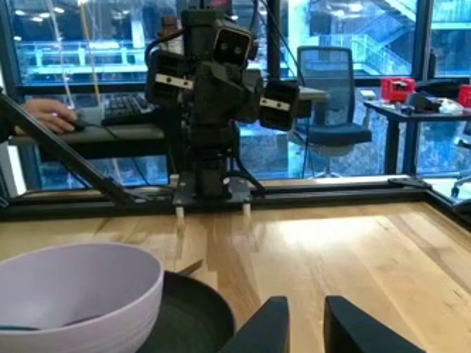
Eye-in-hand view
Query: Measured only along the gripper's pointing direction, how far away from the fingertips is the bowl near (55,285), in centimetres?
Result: Around 26.4 cm
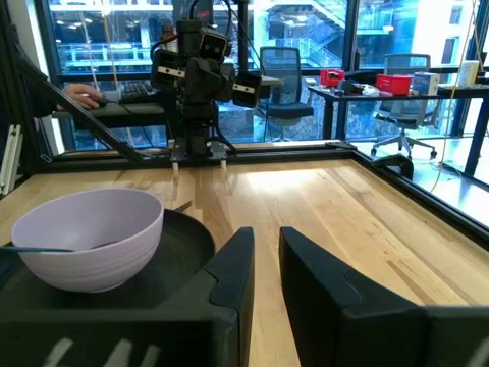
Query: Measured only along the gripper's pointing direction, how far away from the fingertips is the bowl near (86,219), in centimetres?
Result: Around 26.4 cm
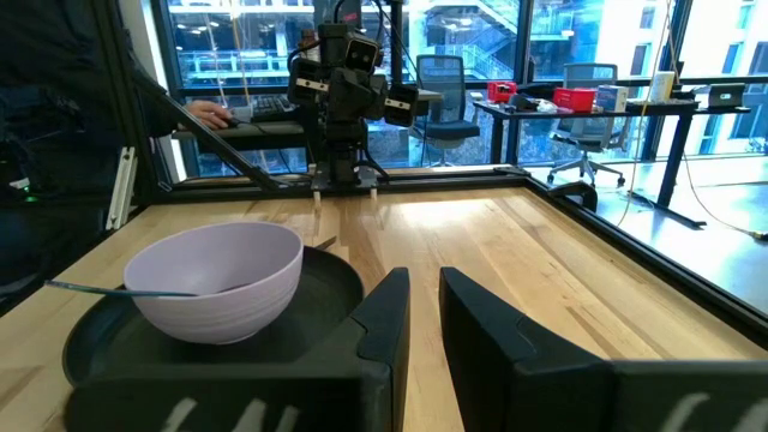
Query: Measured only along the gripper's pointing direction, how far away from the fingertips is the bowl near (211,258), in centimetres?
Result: Around 26.4 cm
